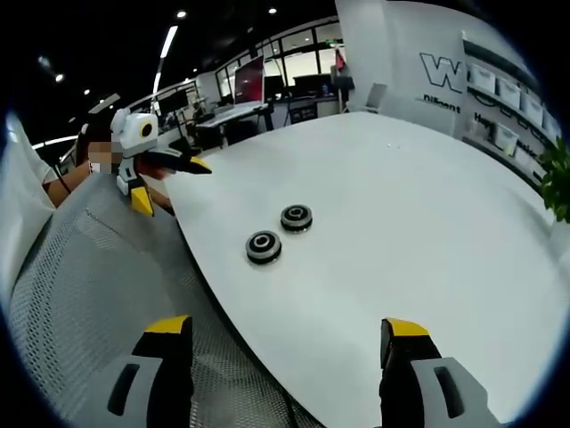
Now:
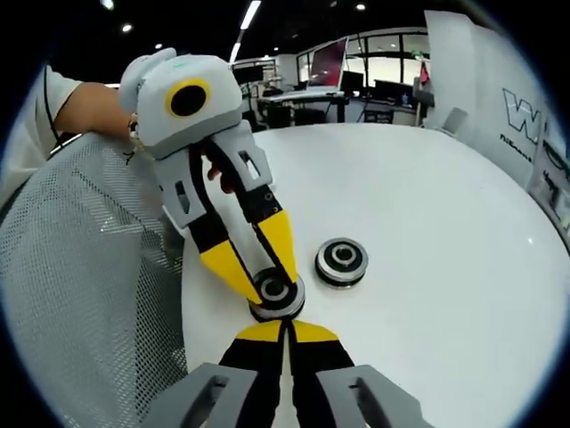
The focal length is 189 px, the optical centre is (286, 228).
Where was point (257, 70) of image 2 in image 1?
[181, 97]
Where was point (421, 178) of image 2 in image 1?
[342, 156]
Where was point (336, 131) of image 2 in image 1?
[268, 139]
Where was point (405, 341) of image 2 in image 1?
[352, 246]
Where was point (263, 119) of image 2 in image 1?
[195, 143]
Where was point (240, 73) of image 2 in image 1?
[165, 103]
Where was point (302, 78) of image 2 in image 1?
[224, 93]
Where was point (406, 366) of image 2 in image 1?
[360, 258]
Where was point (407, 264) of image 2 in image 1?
[338, 208]
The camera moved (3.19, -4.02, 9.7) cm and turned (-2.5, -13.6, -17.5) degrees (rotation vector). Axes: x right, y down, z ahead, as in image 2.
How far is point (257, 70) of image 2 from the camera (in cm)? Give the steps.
Same point in image 1: (181, 97)
Lens distortion: too large to triangulate
Depth by eye ≈ 242.9 cm
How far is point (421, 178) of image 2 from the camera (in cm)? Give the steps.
Same point in image 1: (342, 156)
Lens distortion: too large to triangulate
Depth by eye ≈ 27.2 cm
